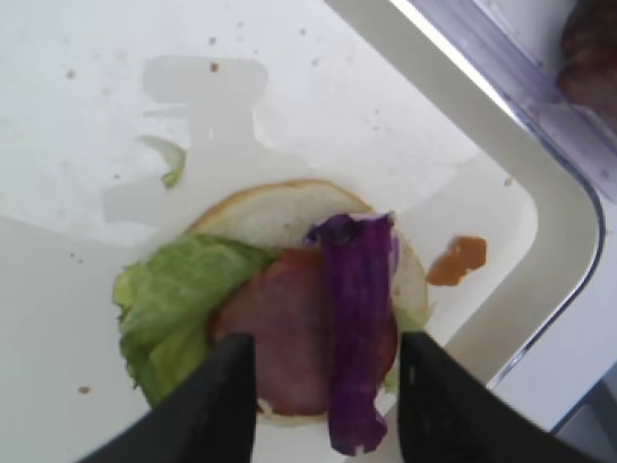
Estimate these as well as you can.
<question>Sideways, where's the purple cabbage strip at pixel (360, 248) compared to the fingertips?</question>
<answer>1.0cm right</answer>
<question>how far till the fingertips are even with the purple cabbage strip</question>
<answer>Approximately 5.0cm</answer>
